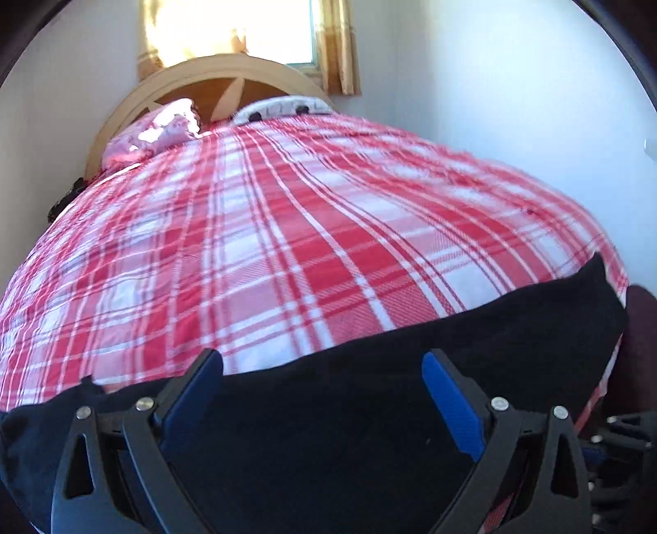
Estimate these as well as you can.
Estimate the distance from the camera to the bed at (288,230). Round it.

about 27 cm

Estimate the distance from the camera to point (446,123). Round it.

about 134 cm

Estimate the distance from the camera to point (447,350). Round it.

about 14 cm

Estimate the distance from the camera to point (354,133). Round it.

about 74 cm

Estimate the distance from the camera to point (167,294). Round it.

about 22 cm

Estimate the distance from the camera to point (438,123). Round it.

about 139 cm

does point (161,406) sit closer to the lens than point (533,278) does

yes

